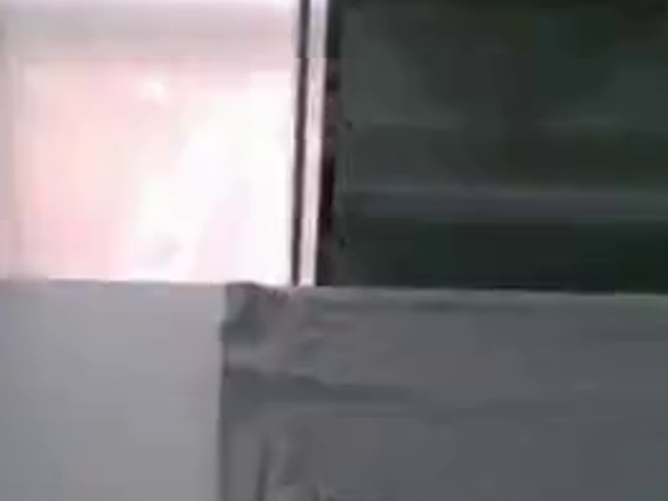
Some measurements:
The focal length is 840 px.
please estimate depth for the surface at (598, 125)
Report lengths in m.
1.419m
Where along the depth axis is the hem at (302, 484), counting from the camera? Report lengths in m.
0.303m
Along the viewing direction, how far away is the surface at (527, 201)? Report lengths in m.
1.044m
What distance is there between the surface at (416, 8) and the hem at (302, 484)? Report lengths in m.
1.142m
